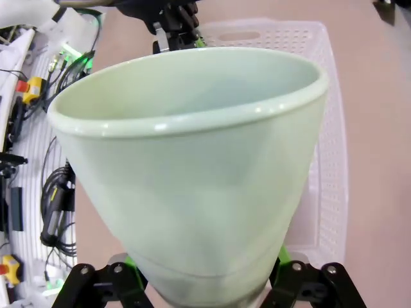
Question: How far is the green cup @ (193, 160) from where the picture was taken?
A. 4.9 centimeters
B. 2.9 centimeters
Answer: A.

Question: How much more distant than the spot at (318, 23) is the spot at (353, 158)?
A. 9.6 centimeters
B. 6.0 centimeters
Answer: B.

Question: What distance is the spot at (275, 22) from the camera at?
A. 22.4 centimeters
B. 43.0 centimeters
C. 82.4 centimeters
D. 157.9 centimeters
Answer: A.

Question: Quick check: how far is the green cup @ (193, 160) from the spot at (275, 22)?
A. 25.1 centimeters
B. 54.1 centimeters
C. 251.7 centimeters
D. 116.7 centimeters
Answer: A.

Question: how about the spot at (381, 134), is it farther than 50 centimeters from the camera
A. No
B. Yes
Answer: A.

